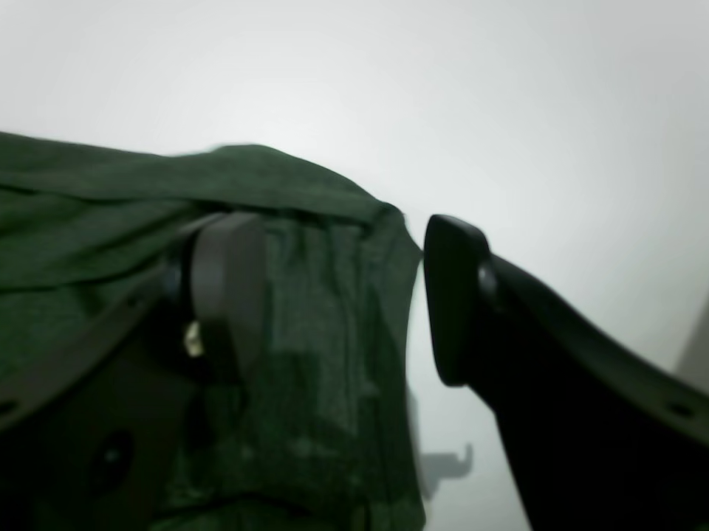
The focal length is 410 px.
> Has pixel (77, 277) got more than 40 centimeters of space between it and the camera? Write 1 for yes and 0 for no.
0
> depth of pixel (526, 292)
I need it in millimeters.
76 millimeters.
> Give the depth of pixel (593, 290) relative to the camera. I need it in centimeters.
23.9 centimeters.
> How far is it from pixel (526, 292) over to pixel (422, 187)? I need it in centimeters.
15.2 centimeters.
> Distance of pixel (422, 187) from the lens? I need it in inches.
8.7 inches.
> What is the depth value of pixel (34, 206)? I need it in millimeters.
186 millimeters.
